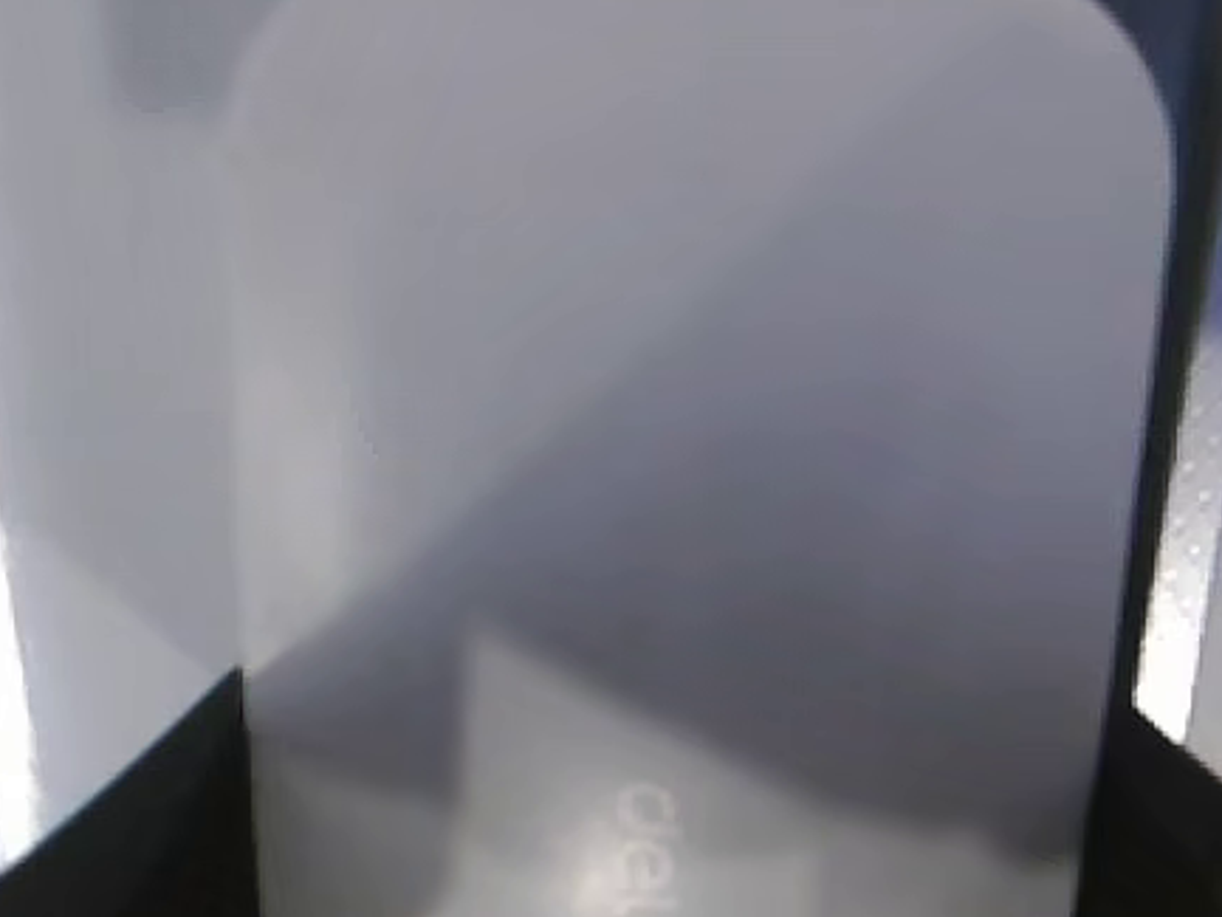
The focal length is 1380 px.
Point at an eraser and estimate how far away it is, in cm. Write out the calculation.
Location: (687, 393)
Edges: (241, 554), (1124, 554)
Apparent size = 1124 - 241 = 883 px
Actual size ≈ 5.8 cm
Distance from the camera = focal length * actual size / apparent size = 1380 * 5.8 / 883 = 9.1 cm
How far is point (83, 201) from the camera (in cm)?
13.6
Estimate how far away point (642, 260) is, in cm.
8.6
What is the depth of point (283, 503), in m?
0.091
